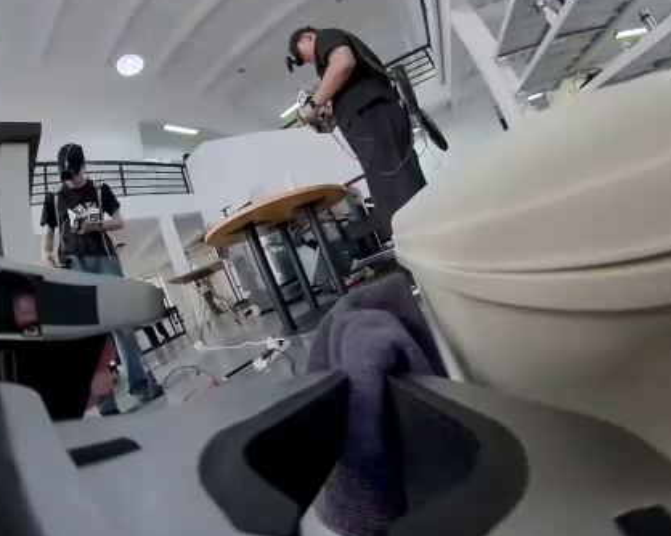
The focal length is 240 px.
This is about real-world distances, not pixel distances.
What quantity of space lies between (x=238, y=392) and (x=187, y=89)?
23.988 feet

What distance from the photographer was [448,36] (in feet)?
6.738

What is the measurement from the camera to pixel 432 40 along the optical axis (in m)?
2.512

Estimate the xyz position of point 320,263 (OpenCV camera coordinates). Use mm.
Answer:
(-138, -36, 2185)

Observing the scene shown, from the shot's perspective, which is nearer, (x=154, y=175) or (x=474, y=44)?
(x=474, y=44)

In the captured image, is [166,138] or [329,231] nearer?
[329,231]

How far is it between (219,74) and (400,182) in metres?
6.751

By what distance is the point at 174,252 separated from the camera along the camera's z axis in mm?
4472

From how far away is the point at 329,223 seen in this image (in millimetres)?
2118

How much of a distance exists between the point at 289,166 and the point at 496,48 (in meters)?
3.270

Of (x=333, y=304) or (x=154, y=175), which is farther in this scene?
(x=154, y=175)

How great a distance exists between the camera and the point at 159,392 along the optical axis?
4.257 feet

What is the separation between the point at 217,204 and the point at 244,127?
156.66 inches

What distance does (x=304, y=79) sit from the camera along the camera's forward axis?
6.072 m

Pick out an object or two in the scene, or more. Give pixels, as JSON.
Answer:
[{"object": "purple cloth", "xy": [370, 395]}]

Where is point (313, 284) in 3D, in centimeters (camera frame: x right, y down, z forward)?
(-20.6, 16.0, 230.3)

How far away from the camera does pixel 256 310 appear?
2733 millimetres

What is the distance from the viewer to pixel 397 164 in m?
1.036
